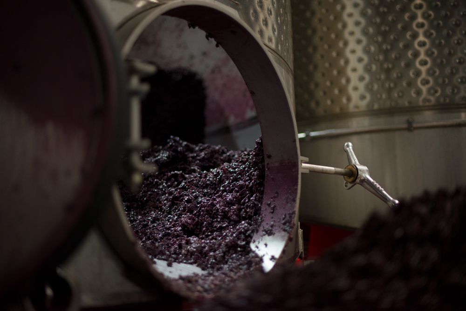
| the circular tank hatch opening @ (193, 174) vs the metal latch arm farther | The circular tank hatch opening. |
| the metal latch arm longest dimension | 17 cm. |
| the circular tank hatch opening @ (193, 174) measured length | 56 cm. |
